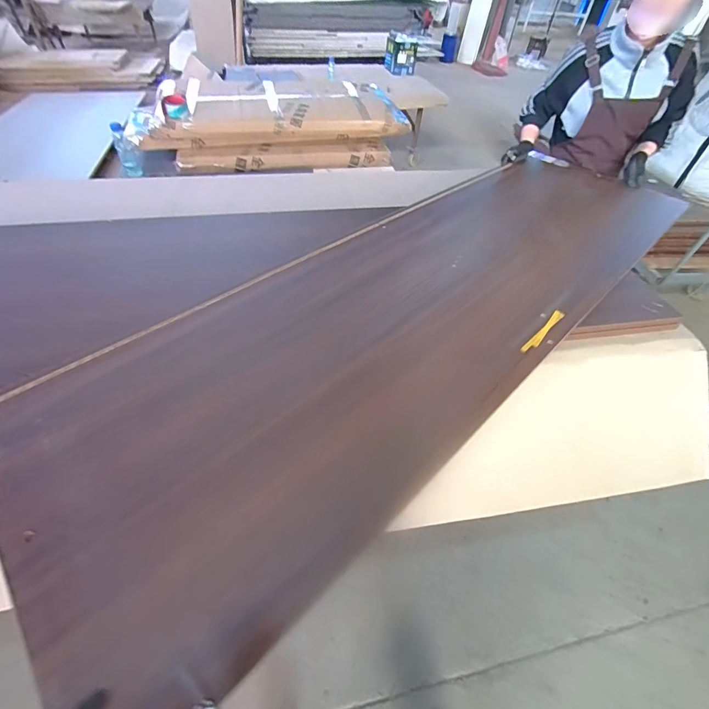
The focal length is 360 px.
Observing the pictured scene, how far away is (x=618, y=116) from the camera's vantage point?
1.208m

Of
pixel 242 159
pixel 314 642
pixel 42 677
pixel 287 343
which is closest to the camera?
pixel 42 677

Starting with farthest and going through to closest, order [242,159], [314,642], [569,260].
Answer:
[242,159] → [314,642] → [569,260]

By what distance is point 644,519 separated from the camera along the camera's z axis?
1340 millimetres

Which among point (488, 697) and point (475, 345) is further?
point (488, 697)

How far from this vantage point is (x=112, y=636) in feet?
1.334

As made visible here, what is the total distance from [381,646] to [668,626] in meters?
0.899

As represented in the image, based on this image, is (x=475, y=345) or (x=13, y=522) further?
(x=475, y=345)

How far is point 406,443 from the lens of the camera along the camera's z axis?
22.72 inches

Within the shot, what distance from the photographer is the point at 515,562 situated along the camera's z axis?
3.765ft

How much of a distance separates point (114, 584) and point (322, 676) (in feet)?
2.838

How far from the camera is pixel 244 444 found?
56.7cm

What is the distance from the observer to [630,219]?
41.87 inches

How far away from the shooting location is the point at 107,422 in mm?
575

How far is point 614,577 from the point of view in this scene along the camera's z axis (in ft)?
3.955

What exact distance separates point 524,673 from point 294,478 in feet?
3.551

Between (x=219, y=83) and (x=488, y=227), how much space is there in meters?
2.188

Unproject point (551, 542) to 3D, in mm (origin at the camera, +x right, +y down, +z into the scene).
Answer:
(643, 616, 1176)

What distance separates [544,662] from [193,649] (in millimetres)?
1156

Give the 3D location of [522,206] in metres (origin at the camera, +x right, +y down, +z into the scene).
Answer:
(0.522, -0.459, 1.117)

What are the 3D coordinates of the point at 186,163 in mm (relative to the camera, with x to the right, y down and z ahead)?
(-671, -760, 1435)

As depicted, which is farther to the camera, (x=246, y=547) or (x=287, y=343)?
(x=287, y=343)

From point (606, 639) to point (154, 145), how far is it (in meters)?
2.289
